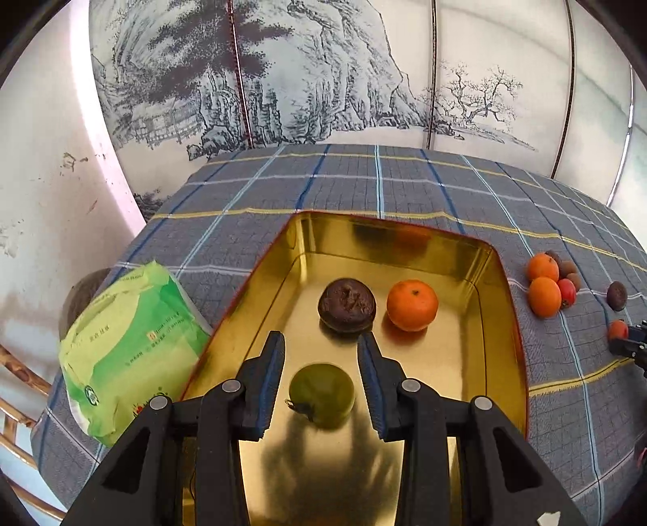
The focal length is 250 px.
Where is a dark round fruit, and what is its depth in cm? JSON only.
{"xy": [347, 304], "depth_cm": 16.9}
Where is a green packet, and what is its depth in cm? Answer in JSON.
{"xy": [136, 346], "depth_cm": 11.6}
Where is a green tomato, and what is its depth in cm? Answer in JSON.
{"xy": [322, 391], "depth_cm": 12.1}
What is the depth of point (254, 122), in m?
0.548
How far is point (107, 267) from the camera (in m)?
0.651
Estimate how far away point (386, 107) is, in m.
0.521
